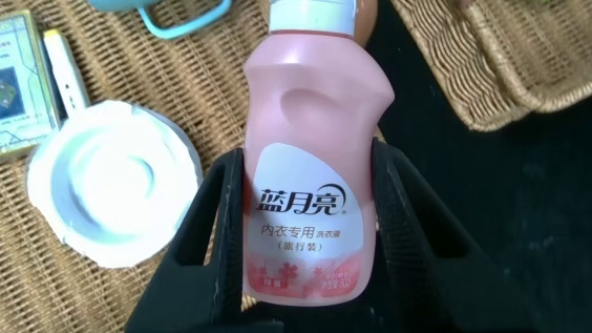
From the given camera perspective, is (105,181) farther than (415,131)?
No

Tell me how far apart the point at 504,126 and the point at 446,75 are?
0.225ft

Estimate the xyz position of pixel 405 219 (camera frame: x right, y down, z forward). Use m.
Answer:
(0.029, 0.014, 0.090)

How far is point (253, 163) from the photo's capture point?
0.366 feet

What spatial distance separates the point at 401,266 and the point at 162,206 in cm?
17.7

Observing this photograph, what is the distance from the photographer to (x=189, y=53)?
26.4cm

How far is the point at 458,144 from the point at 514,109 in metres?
0.050

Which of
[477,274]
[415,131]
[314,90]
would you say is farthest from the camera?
[415,131]

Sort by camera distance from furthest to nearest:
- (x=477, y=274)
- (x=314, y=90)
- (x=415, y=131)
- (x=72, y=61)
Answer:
(x=415, y=131) → (x=72, y=61) → (x=314, y=90) → (x=477, y=274)

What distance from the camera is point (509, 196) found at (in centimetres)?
28.7

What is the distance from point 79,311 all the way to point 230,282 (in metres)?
0.223

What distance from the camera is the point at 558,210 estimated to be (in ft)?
0.955

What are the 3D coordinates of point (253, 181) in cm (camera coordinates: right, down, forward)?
(-1.4, 0.5, 11.2)

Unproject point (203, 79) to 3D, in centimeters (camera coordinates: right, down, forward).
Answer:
(-7.3, -6.8, 26.2)

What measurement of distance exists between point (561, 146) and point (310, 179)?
0.954 ft

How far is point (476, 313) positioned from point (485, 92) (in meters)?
0.230

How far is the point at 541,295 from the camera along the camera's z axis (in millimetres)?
281

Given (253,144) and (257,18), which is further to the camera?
(257,18)

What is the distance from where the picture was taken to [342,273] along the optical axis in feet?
0.382

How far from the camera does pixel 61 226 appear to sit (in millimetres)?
202

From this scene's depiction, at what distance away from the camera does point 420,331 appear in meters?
0.082

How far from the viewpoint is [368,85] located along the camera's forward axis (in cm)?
10.7

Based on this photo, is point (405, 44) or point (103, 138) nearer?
point (103, 138)
